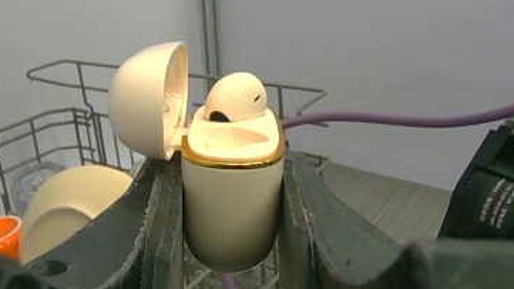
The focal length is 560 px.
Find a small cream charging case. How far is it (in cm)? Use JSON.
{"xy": [231, 160], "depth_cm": 11.3}
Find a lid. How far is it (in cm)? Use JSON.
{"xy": [148, 93], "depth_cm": 12.2}
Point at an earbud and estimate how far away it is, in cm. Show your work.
Pixel: (237, 97)
Endpoints: (207, 97), (266, 97)
Size in pixels = 266 − 207 = 59 px
Physical size ≈ 1.5 cm
Distance from the camera = focal length × physical size ÷ size in pixels = 560 × 1.5 ÷ 59 = 14.2 cm
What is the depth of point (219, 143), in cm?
11.8
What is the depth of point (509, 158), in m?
0.311
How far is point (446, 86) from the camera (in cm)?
85.3
